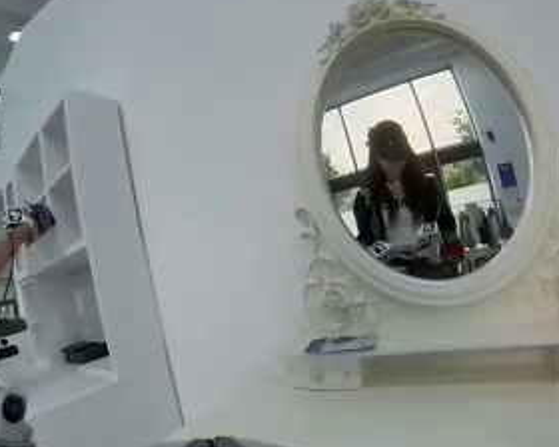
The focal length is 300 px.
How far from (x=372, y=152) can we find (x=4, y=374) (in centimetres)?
215.9

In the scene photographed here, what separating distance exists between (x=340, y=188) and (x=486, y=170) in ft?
1.067

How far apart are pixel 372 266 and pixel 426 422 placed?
0.343m

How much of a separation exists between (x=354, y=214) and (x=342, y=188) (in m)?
0.068

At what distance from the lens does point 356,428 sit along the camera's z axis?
44.1 centimetres

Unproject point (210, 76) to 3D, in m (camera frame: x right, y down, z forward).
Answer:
(-0.202, -0.475, 0.935)

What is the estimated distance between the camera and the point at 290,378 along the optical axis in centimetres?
63.6

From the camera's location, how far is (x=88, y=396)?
748 millimetres

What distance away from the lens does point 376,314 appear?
667 mm

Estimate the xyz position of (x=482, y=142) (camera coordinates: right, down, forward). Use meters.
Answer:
(0.438, -0.185, 0.627)

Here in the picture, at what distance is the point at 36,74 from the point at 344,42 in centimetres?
237.4

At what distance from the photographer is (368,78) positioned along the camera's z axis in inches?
28.49

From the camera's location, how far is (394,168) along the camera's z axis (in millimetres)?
710

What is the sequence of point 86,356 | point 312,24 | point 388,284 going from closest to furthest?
point 388,284, point 312,24, point 86,356

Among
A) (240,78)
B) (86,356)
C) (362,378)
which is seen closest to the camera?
(362,378)

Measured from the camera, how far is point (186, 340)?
39.88 inches

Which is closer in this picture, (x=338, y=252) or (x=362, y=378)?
(x=362, y=378)

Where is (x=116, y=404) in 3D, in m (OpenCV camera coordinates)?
(-0.554, 0.620, 0.821)

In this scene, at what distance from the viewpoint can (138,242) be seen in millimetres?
1113

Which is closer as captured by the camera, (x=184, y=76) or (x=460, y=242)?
(x=460, y=242)

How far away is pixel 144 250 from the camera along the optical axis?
1125 millimetres

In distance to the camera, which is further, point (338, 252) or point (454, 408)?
point (338, 252)

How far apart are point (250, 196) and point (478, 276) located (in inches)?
23.19
